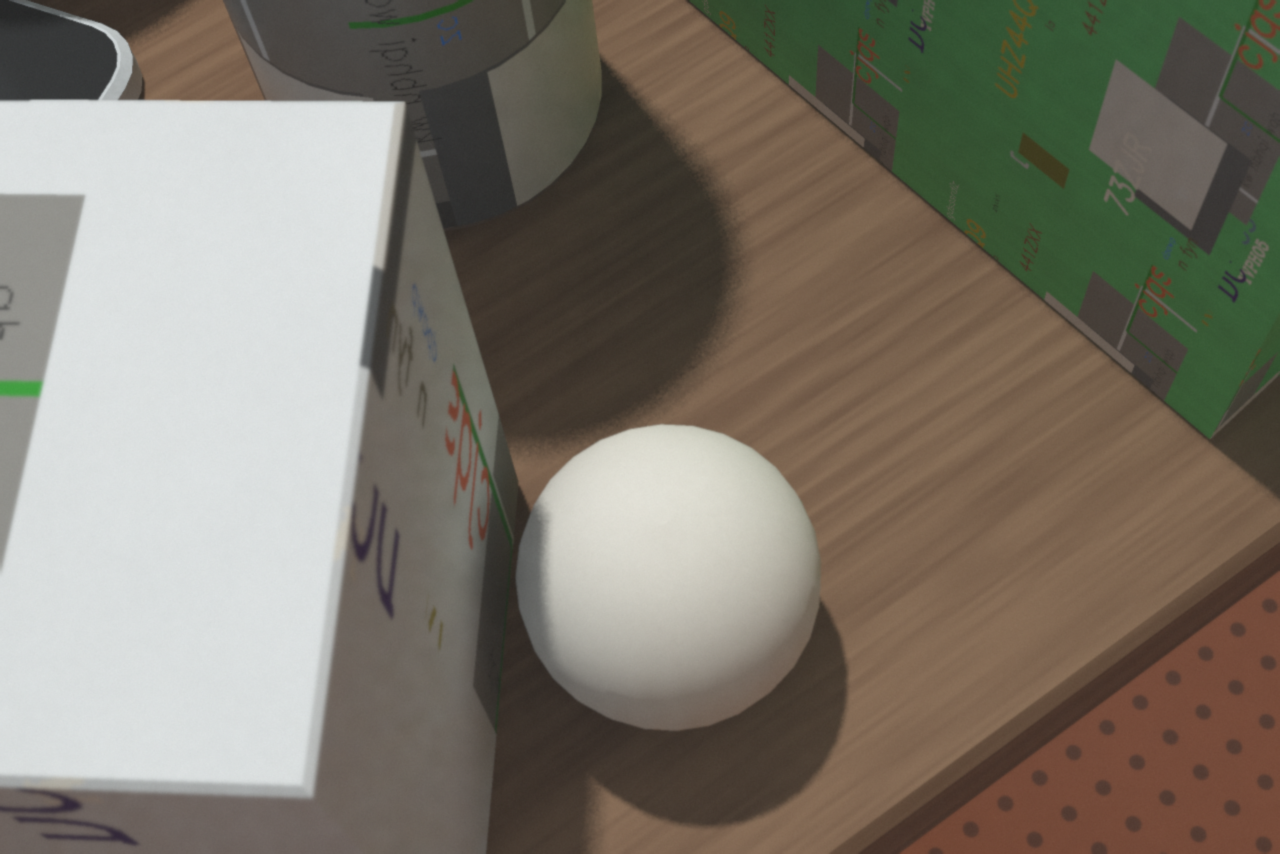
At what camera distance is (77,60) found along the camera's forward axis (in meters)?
0.286

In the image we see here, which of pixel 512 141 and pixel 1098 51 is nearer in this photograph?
pixel 1098 51

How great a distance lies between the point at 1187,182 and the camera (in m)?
0.216

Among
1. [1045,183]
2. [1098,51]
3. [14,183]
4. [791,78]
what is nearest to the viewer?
[14,183]

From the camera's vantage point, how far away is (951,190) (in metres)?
0.265

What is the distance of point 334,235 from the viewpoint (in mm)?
165

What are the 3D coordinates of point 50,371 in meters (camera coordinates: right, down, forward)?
(-0.055, -0.005, 0.161)

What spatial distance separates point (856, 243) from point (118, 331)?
13.8 cm

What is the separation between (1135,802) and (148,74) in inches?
31.55

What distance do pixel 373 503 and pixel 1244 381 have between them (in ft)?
0.432

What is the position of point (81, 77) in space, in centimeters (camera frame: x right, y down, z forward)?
(-9.1, -5.7, 28.4)

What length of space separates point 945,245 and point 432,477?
11.1cm

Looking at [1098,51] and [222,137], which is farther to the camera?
[1098,51]

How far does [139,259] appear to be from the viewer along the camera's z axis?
16.6 cm

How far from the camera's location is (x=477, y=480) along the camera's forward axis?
220 millimetres

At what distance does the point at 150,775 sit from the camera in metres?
0.143

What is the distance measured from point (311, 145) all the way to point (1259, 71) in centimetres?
10.4

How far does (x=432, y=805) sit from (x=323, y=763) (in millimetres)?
50

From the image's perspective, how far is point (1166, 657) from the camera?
0.995 meters

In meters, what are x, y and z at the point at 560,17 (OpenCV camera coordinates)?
(-0.011, -0.058, 0.247)

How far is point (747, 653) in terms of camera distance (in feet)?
0.696

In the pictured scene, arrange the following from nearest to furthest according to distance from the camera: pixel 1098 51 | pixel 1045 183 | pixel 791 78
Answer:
pixel 1098 51, pixel 1045 183, pixel 791 78
